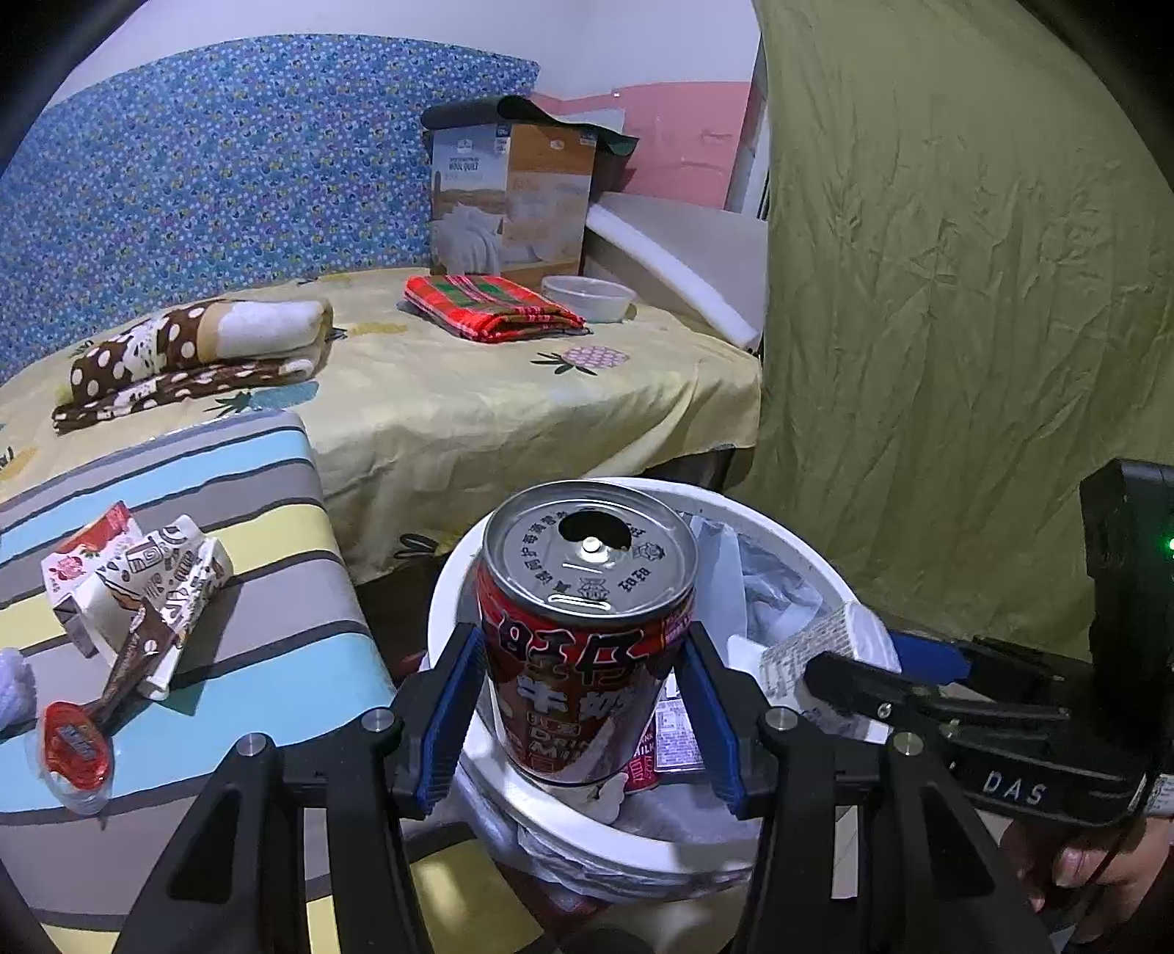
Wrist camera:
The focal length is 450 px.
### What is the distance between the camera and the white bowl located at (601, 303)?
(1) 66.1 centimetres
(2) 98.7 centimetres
(2) 98.7 centimetres

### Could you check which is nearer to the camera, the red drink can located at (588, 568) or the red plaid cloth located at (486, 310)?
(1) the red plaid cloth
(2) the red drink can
(2) the red drink can

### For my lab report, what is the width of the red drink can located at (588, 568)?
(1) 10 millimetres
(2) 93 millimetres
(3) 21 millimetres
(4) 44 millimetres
(4) 44 millimetres

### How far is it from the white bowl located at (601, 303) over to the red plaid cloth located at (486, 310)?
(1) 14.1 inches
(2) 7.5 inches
(1) 14.1 inches

